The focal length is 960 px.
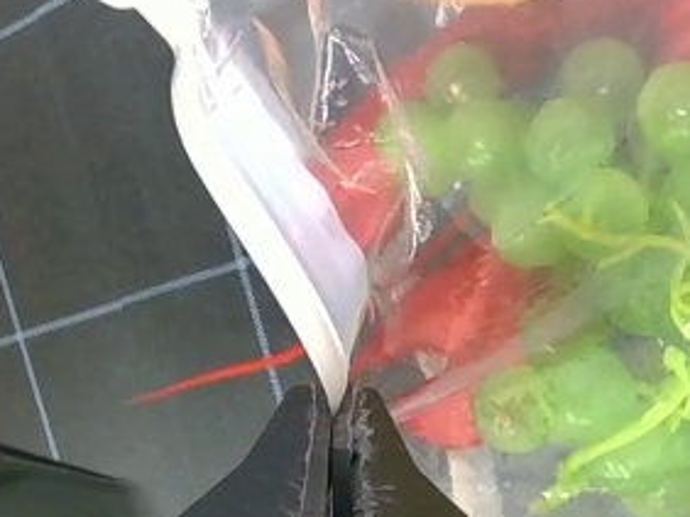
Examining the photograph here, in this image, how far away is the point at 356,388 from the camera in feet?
0.45

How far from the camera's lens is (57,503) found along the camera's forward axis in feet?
0.68

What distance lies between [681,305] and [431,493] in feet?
0.45

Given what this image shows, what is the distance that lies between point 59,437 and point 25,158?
0.351 feet

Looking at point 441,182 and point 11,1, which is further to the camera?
point 11,1

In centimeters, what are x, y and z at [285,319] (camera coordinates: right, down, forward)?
(-2.0, 2.0, 31.5)

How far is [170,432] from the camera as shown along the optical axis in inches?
13.49

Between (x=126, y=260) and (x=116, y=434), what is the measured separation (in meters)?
0.07

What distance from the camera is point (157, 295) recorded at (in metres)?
0.34

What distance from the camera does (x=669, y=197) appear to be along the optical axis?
8.46 inches

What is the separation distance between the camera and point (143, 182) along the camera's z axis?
33.5 centimetres

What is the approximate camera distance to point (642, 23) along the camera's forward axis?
218mm

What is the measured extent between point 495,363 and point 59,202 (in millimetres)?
193

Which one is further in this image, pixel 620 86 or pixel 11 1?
pixel 11 1

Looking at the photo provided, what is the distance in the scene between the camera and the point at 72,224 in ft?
1.16

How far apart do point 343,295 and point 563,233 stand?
0.278 feet

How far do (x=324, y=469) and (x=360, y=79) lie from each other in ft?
0.39

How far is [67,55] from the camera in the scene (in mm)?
344

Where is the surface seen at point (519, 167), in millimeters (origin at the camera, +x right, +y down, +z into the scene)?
(38, -20, 211)

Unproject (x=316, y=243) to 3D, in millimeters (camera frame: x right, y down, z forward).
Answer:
(-4, -2, 145)
